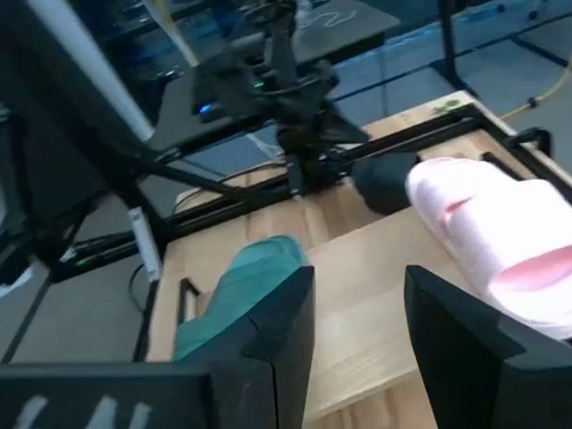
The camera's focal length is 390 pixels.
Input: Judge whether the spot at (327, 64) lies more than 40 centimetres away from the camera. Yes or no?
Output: Yes
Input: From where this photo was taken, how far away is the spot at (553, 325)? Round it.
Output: 25 centimetres
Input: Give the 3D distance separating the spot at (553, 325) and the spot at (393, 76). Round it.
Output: 332 centimetres
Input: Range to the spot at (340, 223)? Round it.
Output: 73 centimetres
